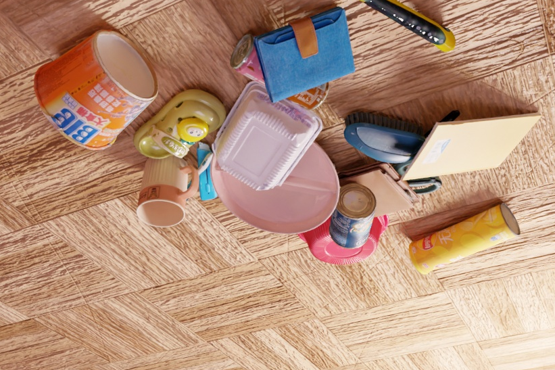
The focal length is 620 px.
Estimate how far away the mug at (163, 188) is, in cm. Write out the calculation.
Edges: (168, 157), (168, 227)
True span: about 12.2 cm
Apparent span = 227 - 157 = 70 px
Depth = focal length * true span / apparent span = 620 * 12.2 / 70 = 108.1 cm
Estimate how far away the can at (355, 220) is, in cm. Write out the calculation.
Edges: (363, 185), (342, 247)
True span: about 11.7 cm
Apparent span = sqrt((363 - 342)^2 + (247 - 185)^2) = 65 px
Depth = focal length * true span / apparent span = 620 * 11.7 / 65 = 111.6 cm
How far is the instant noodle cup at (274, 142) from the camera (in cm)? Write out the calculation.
Edges: (291, 101), (241, 182)
True span: about 15.1 cm
Apparent span = sqrt((291 - 241)^2 + (182 - 101)^2) = 95 px
Depth = focal length * true span / apparent span = 620 * 15.1 / 95 = 98.5 cm
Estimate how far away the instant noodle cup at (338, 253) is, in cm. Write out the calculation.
Edges: (298, 235), (385, 229)
True span: about 17.4 cm
Apparent span = sqrt((385 - 298)^2 + (235 - 229)^2) = 87 px
Depth = focal length * true span / apparent span = 620 * 17.4 / 87 = 124.0 cm
